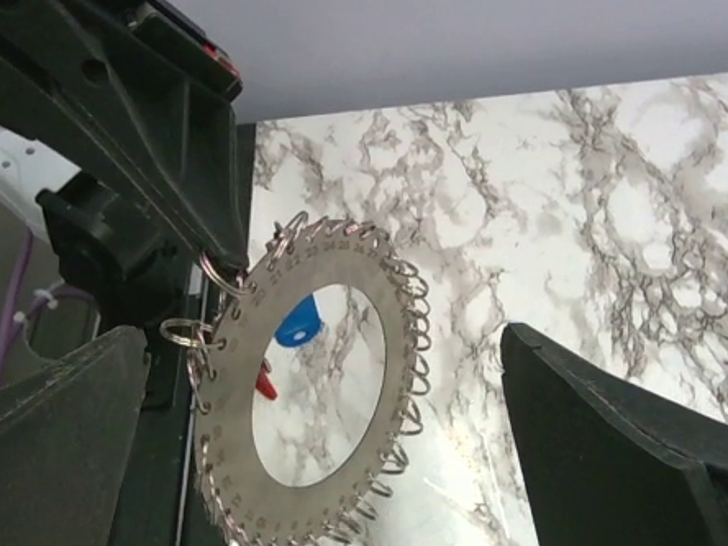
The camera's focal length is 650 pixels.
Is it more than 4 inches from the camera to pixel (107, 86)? Yep.
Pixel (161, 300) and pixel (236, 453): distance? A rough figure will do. About 13 inches apart.
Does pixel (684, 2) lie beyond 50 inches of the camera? Nope.
